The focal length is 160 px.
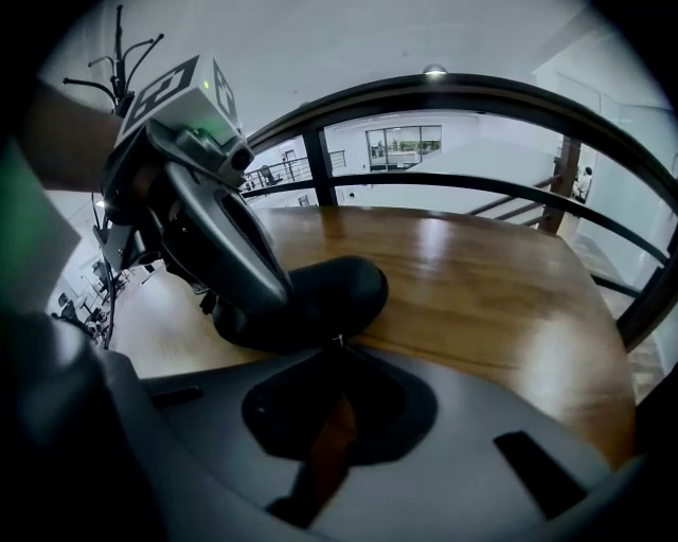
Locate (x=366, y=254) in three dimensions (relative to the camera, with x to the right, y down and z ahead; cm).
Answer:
(3.1, -1.7, 21.6)

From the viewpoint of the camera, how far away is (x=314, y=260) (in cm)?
22.8

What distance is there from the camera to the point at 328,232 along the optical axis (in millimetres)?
295

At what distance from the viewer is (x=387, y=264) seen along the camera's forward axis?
0.630ft

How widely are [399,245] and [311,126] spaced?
0.433m

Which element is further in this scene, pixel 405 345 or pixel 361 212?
pixel 361 212

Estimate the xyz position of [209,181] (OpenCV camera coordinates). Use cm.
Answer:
(-8.9, -5.7, 8.0)

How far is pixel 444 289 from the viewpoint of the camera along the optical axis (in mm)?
145

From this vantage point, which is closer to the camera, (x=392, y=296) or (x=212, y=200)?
(x=212, y=200)

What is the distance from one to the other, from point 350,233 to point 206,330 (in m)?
0.257

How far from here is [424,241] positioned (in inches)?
8.51

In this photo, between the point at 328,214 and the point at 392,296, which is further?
the point at 328,214

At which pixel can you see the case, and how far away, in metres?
(333,291), 0.106 metres

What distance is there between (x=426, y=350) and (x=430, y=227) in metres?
0.210

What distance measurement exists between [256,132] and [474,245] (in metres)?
0.732

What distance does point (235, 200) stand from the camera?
105 mm

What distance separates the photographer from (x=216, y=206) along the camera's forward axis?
7.1 centimetres

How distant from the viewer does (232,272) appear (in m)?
0.069
